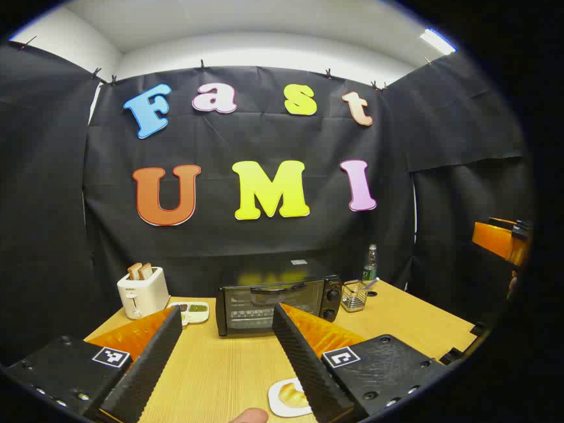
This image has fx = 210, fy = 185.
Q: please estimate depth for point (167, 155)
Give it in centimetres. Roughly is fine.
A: 76 centimetres.
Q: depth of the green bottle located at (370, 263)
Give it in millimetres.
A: About 711 millimetres.
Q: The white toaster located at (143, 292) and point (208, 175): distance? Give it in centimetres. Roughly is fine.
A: Around 57 centimetres.
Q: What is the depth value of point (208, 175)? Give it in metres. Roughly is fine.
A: It's about 0.80 metres away.
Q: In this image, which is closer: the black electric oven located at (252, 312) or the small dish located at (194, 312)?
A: I'd say the black electric oven.
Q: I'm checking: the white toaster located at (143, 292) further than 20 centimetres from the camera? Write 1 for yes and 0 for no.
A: 1
